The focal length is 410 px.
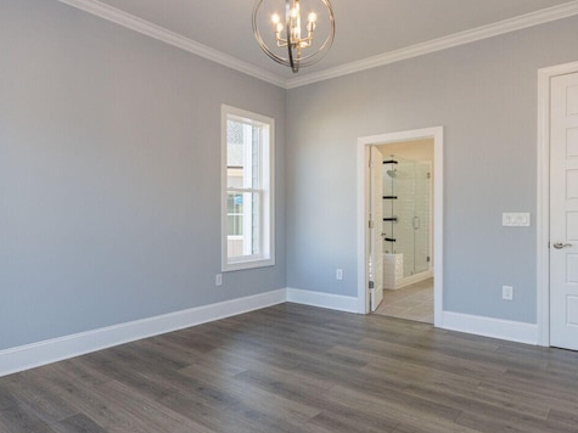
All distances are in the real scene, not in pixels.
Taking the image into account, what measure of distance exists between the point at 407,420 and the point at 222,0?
331cm

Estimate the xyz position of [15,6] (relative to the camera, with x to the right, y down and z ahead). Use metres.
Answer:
(-2.00, -1.53, 2.88)

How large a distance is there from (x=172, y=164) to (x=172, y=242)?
30.4 inches

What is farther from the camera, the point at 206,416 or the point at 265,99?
the point at 265,99

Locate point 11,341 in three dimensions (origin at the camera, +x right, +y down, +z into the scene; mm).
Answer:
(-2025, 909, 2896)

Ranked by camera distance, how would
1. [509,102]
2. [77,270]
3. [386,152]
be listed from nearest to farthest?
[77,270]
[509,102]
[386,152]

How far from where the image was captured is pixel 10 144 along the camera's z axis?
9.42ft

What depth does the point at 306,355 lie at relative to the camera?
341cm

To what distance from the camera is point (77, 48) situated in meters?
3.25

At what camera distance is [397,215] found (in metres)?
7.03

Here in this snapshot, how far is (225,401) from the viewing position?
2.57m

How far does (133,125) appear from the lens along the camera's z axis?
12.0ft

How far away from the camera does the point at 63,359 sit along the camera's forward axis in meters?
3.17

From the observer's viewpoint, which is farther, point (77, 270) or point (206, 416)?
point (77, 270)

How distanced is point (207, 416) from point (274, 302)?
2851mm

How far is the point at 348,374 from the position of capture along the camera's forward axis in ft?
9.97

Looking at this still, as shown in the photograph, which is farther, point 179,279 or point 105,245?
point 179,279

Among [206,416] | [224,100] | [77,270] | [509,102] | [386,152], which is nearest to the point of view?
[206,416]

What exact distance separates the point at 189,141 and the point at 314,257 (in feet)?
6.99

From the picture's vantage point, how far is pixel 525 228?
3804 mm

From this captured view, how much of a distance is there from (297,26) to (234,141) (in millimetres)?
2740

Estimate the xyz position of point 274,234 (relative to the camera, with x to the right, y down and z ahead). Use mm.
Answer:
(-194, 224, 5230)

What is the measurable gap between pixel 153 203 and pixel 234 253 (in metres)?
1.38
